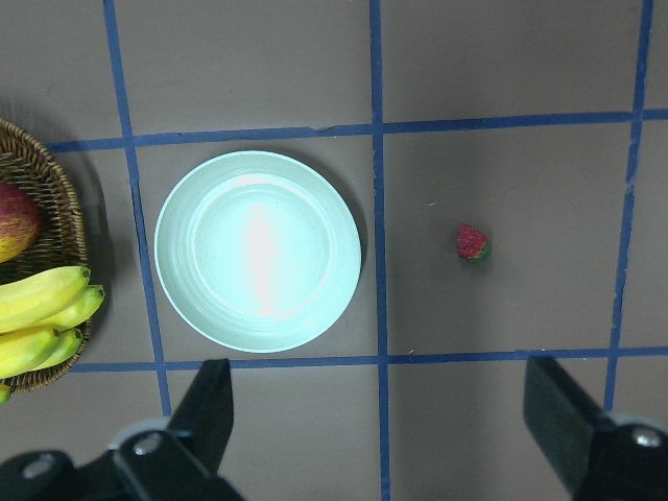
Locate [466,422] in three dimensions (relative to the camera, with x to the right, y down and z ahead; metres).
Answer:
(0.134, 0.188, 0.530)

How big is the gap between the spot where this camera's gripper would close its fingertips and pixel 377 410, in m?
0.396

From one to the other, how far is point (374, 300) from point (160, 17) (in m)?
0.332

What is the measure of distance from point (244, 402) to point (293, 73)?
0.344m

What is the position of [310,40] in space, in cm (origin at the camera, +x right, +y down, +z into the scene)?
(-2.9, -18.8, 44.0)

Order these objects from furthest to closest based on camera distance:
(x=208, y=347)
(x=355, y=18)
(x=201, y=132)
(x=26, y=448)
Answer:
(x=26, y=448), (x=208, y=347), (x=201, y=132), (x=355, y=18)

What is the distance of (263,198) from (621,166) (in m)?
0.340

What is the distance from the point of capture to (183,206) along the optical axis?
461 mm

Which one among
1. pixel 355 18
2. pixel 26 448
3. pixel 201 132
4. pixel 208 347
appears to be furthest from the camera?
pixel 26 448

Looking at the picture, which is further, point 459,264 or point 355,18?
point 459,264

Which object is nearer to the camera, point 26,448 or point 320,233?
point 320,233

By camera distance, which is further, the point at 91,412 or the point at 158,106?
the point at 91,412

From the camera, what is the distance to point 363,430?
0.536m

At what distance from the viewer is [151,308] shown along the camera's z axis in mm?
507

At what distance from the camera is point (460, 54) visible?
0.439 metres

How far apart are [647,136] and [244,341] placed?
0.431 metres

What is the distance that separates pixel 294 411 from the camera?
0.533m

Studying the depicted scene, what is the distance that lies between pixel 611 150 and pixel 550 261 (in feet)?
0.383

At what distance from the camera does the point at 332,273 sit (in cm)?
48.0

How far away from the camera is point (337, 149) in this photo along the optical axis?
18.22 inches

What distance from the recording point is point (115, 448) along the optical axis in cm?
10.0

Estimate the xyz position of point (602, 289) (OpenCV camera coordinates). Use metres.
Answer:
(0.261, 0.041, 0.489)

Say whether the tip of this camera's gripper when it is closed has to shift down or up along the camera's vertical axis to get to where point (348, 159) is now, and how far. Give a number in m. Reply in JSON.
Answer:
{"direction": "up", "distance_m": 0.124}

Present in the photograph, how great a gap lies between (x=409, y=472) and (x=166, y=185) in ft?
1.328

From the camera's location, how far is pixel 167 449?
0.097 m

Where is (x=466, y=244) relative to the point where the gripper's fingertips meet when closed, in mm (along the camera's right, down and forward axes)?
(104, -43, 298)

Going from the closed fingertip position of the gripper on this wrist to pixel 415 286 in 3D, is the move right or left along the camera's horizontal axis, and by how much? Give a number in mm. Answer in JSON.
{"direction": "right", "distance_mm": 63}
